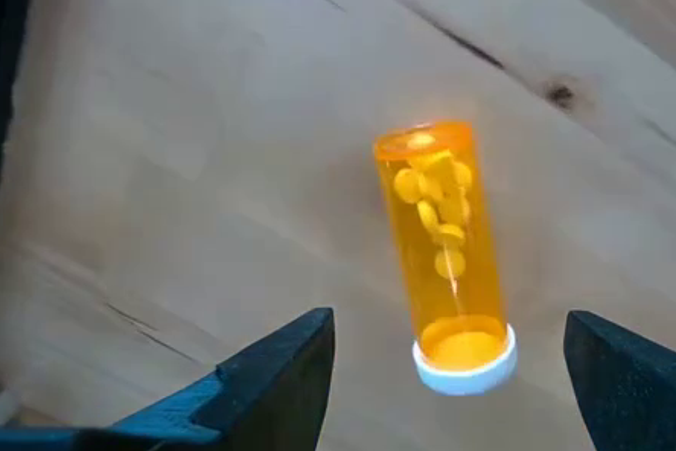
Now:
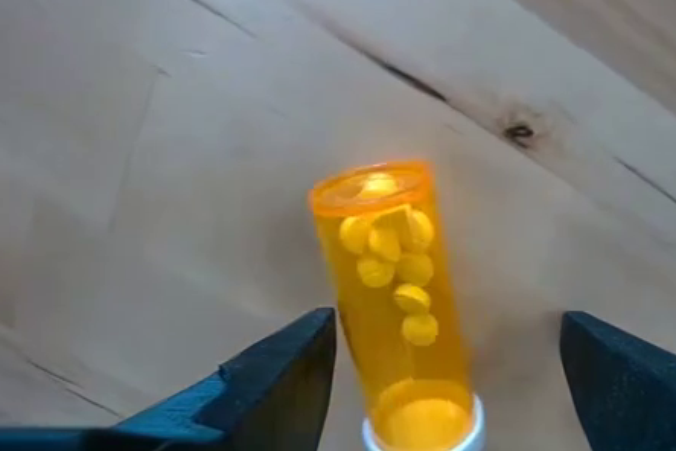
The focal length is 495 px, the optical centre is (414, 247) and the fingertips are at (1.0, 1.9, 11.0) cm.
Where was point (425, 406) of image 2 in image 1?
[464, 336]
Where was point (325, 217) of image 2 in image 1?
[383, 160]
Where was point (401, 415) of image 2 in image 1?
[443, 341]
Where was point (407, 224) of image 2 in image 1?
[451, 171]
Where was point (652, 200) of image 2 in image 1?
[668, 153]
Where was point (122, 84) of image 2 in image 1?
[223, 50]
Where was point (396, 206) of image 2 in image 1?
[440, 152]
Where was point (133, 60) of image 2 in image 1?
[235, 28]
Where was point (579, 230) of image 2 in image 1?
[606, 181]
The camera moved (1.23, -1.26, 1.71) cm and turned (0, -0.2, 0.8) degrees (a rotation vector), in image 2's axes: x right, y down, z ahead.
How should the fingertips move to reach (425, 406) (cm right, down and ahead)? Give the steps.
Match in image 1: (464, 336)
Lens distortion: small
Without the rotation = (464, 336) rotated by (0, 0.2, -0.8) degrees = (467, 335)
Shift in y = 335 - 406 = -71 px
Pixels from centre = 335 - 247 = 88 px
Depth = (focal length * move down - pixels from centre * move ahead) / shift = (495 * (-1.26) - 88 * 1.71) / (-71) = (-623.7 - 150.48) / (-71) = -774.18 / (-71) = 10.9 cm
Right of the camera = (x - centre x) * depth / focal length = (425 - 414) * 10.9 / 495 = 0.2 cm
Down from the camera = (y - centre y) * depth / focal length = (406 - 247) * 10.9 / 495 = 3.5 cm
Offset = (right, down, depth) - fingertips = (0.2, 3.5, 10.9) - (1.0, 1.9, 11.0) = (-0.8, 1.6, -0.1) cm
Is that point where the fingertips would close? maybe
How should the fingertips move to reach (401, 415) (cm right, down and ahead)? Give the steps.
Match in image 1: (443, 341)
Lens distortion: small
Without the rotation = (443, 341) rotated by (0, 0.2, -0.8) degrees = (446, 341)
Shift in y = 341 - 415 = -74 px
Pixels from centre = 341 - 247 = 94 px
Depth = (focal length * move down - pixels from centre * move ahead) / shift = (495 * (-1.26) - 94 * 1.71) / (-74) = (-623.7 - 160.74) / (-74) = -784.44 / (-74) = 10.6 cm
Right of the camera = (x - centre x) * depth / focal length = (401 - 414) * 10.6 / 495 = -0.3 cm
Down from the camera = (y - centre y) * depth / focal length = (415 - 247) * 10.6 / 495 = 3.6 cm
Offset = (right, down, depth) - fingertips = (-0.3, 3.6, 10.6) - (1.0, 1.9, 11.0) = (-1.3, 1.7, -0.4) cm
Is that point where the fingertips would close? maybe
